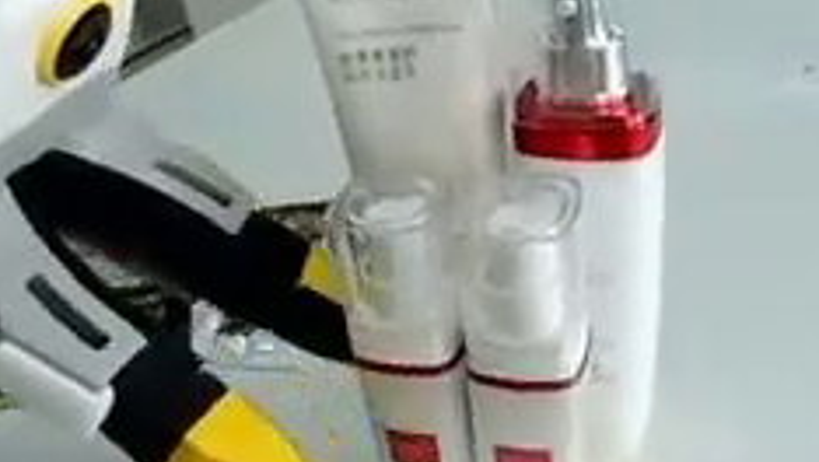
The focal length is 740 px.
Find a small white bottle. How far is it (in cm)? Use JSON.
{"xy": [526, 334], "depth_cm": 15.8}
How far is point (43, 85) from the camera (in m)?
0.167
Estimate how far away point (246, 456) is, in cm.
17.3
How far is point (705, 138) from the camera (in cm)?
40.6
